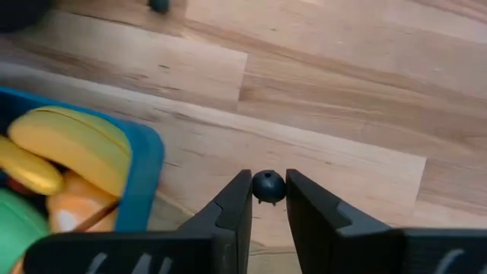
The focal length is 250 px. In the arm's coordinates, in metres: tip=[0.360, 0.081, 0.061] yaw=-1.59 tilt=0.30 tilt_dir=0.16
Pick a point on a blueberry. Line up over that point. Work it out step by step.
Blueberry: pixel (268, 182)
Going straight down, the gripper lands at: (272, 179)
Gap right in the image ≈ -0.002 m
Gap up in the image ≈ 0.001 m
Image right, in the arm's axes = (cos(yaw), sin(yaw)) = (cos(-1.59), sin(-1.59)) = (-0.019, -1.000)
Image up, in the arm's axes = (-sin(yaw), cos(yaw)) = (1.000, -0.019)
Move = gap right · image right + gap up · image up = -0.002 · (-0.019, -1.000) + 0.001 · (1.000, -0.019) = (0.001, 0.002) m
Target = tip + move = (0.360, 0.081) + (0.001, 0.002) = (0.361, 0.083) m
Length of the move = √(0.001² + 0.002²) = 0.002 m
Lined up already (within 0.02 m)? 0.002 < 0.02, so yes
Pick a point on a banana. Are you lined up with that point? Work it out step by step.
Banana: pixel (62, 133)
Going straight down, the gripper lands at: (272, 179)
Gap right in the image ≈ -0.121 m
Gap up in the image ≈ 0.018 m
Image right, in the arm's axes = (cos(yaw), sin(yaw)) = (cos(-1.59), sin(-1.59)) = (-0.019, -1.000)
Image up, in the arm's axes = (-sin(yaw), cos(yaw)) = (1.000, -0.019)
Move = gap right · image right + gap up · image up = -0.121 · (-0.019, -1.000) + 0.018 · (1.000, -0.019) = (0.020, 0.121) m
Target = tip + move = (0.360, 0.081) + (0.020, 0.121) = (0.380, 0.202) m
Length of the move = √(0.020² + 0.121²) = 0.123 m
Lined up (within 0.02 m)? 0.123 ≥ 0.02, so no
